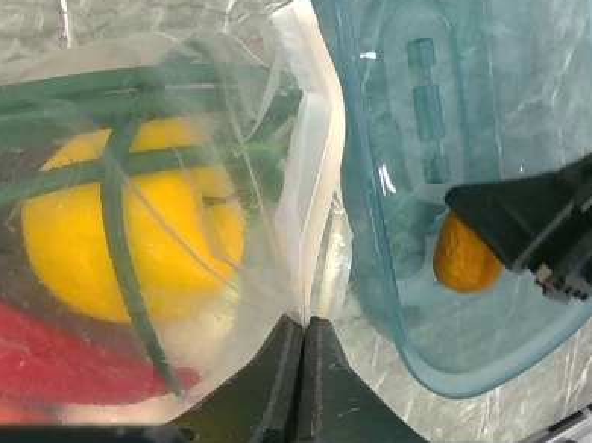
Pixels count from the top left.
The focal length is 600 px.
Query: In the camera view, is neither 'the gripper is right of the yellow round fruit near (185, 240)' nor 'the yellow round fruit near (185, 240) is left of the gripper' false?
A: yes
B: no
Result: A: yes
Query: If the yellow round fruit near (185, 240) were nudged toward the picture's centre line, which way would it travel, right or left?
A: left
B: right
Result: B: right
